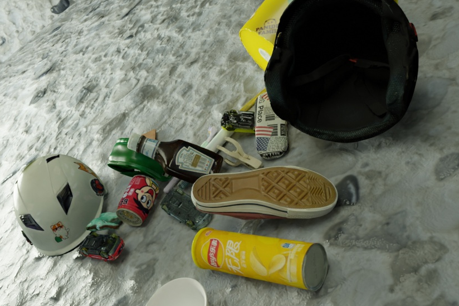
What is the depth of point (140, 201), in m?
1.06
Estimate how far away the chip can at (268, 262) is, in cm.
80.3
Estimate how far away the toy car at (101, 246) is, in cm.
105.8
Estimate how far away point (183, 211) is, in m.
0.99
